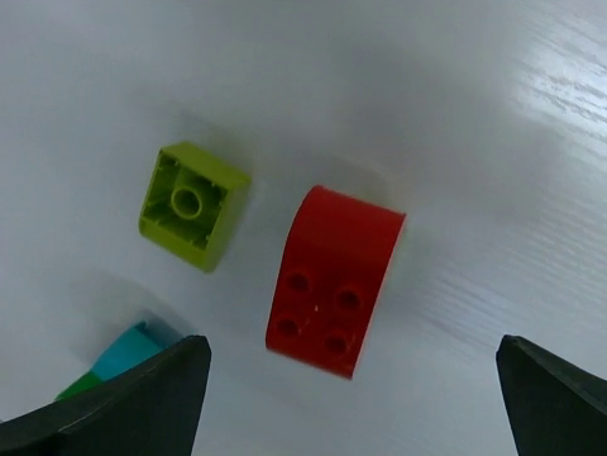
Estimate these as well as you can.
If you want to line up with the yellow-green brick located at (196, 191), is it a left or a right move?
Left
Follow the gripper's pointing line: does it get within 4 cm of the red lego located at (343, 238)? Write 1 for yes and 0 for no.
1
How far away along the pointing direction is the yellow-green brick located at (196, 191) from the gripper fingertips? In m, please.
About 0.067 m
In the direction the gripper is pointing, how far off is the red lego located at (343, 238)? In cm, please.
About 2.4 cm
